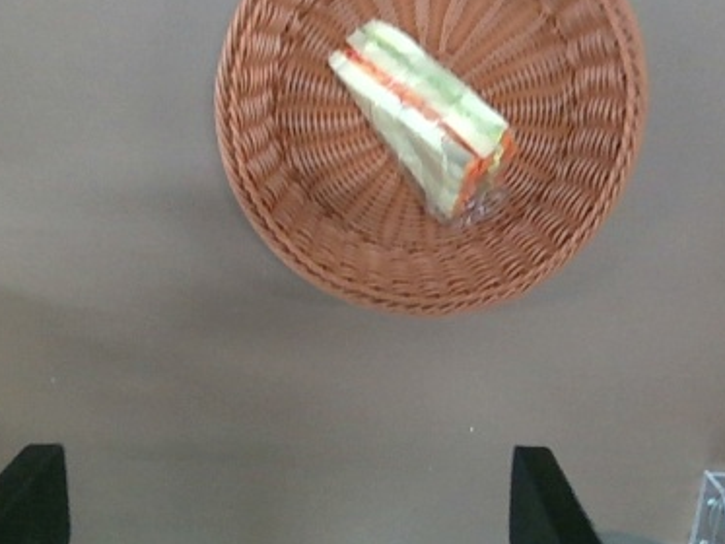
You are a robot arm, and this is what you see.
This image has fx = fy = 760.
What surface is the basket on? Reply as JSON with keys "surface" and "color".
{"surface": "plain flat surface", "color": "grayish brown"}
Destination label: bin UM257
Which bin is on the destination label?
UM257
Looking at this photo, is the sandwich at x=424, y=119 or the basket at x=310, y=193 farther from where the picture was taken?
The basket.
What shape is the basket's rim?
The basket's rim is round.
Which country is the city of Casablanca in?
Morocco
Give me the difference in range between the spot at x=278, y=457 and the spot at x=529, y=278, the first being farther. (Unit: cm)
~10.3 centimetres.
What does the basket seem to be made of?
Woven wicker or wicker-like plastic
